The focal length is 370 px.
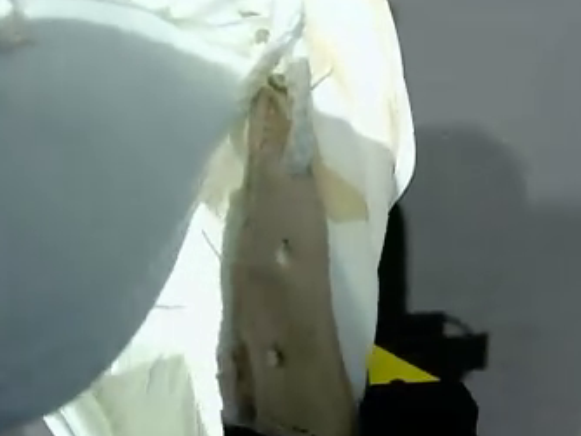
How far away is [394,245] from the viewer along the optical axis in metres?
0.15

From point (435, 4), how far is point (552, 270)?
140 mm

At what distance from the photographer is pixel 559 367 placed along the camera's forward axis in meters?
0.13

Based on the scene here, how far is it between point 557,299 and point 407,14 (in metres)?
0.15

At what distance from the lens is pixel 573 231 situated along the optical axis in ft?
0.43

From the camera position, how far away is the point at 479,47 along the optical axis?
0.14 metres

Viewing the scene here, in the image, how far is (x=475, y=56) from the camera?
5.68 inches

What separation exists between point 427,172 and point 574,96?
0.294 feet

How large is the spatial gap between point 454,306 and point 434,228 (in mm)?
35

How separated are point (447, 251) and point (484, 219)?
0.02 metres

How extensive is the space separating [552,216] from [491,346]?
2.57 inches

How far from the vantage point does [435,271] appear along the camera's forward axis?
5.71 inches

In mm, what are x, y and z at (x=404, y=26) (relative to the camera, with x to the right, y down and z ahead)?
(51, -91, 152)

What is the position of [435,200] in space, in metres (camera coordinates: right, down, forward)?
(0.061, -0.007, 0.146)

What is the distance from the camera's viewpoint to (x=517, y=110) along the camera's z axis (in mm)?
139

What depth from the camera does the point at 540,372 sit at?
0.13 metres

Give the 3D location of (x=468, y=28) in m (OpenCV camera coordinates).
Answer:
(0.083, -0.092, 0.145)

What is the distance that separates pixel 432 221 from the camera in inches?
5.76
